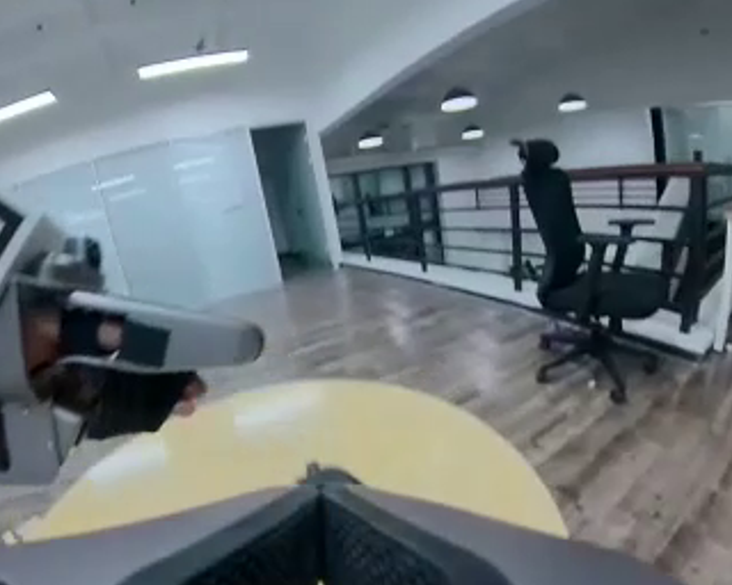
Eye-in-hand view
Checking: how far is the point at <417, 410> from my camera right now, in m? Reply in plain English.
The estimated depth of the point at <417, 410> from the camera is 0.450 m.
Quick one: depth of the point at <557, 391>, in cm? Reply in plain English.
From where the picture was taken, the point at <557, 391> is about 155.4 cm away.
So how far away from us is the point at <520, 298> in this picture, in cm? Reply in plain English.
From the lens, the point at <520, 298> is about 267.8 cm away.
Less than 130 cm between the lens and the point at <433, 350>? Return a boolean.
False
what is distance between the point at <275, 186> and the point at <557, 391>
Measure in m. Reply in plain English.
The actual distance between the point at <275, 186> and the point at <557, 391> is close to 5.483 m.
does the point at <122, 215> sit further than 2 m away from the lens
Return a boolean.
True
